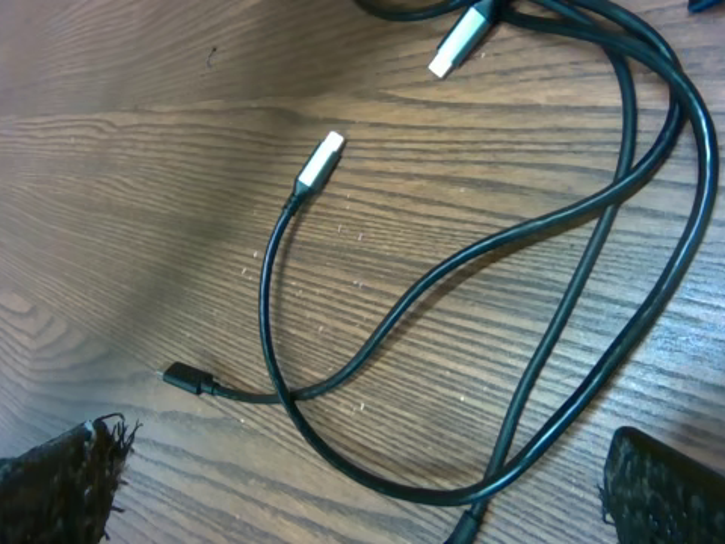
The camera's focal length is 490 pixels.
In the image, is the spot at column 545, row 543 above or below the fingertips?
below

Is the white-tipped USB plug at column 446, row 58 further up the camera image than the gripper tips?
yes

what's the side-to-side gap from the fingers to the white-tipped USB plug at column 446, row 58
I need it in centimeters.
3.0 right

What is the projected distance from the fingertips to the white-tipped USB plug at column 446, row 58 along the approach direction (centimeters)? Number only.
14.7

